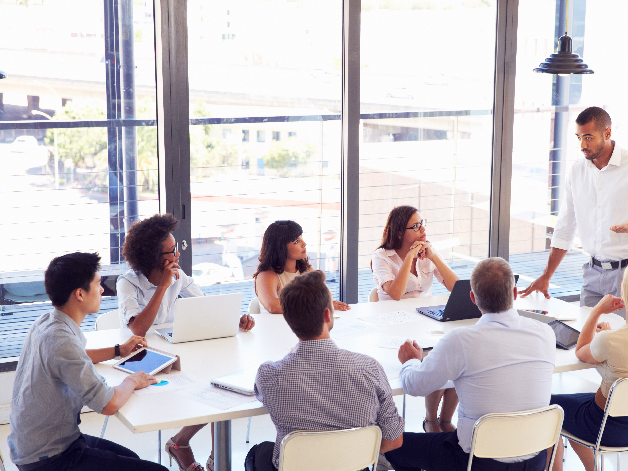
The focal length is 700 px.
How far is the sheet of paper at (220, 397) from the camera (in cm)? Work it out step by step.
Endpoints: (175, 393), (255, 399)
Actual span ≈ 26.3 cm
Span in pixels = √((255 − 175)² + (399 − 393)²) = 80 px
Distance = focal length × actual span ÷ span in pixels = 700 × 26.3 ÷ 80 = 230.1 cm
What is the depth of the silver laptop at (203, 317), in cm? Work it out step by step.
Endpoints: (155, 329), (239, 321)
Actual span ≈ 34.1 cm
Span in pixels = √((239 − 155)² + (329 − 321)²) = 84 px
Distance = focal length × actual span ÷ span in pixels = 700 × 34.1 ÷ 84 = 284.2 cm
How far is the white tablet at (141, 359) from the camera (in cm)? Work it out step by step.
Endpoints: (113, 367), (177, 357)
Actual span ≈ 23.0 cm
Span in pixels = √((177 − 113)² + (367 − 357)²) = 65 px
Distance = focal length × actual span ÷ span in pixels = 700 × 23.0 ÷ 65 = 247.7 cm
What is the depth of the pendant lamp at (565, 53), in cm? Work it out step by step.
Endpoints: (533, 70), (593, 71)
Actual span ≈ 29.8 cm
Span in pixels = √((593 − 533)² + (71 − 70)²) = 60 px
Distance = focal length × actual span ÷ span in pixels = 700 × 29.8 ÷ 60 = 347.7 cm
